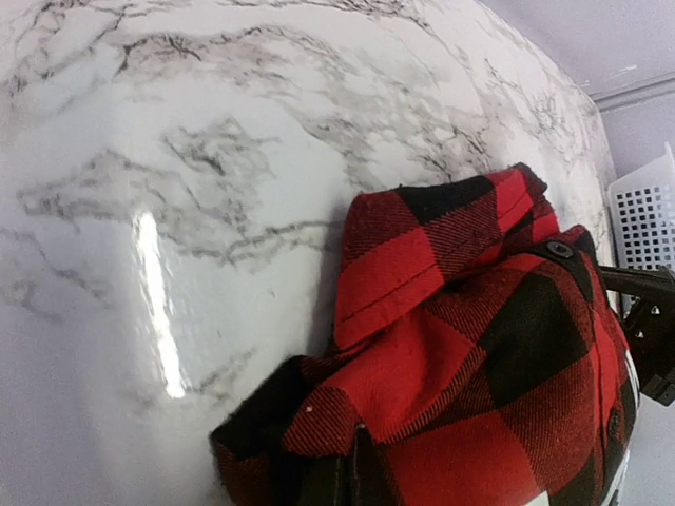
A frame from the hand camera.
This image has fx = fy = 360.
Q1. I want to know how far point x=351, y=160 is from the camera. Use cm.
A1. Around 12.2 cm.

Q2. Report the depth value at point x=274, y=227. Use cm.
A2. Around 10.2 cm.

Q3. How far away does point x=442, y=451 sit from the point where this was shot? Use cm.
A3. Around 8.5 cm.

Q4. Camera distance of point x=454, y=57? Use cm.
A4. Around 17.8 cm.

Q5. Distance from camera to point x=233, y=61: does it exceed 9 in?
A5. No.

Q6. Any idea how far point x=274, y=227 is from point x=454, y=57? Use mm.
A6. Around 156 mm.

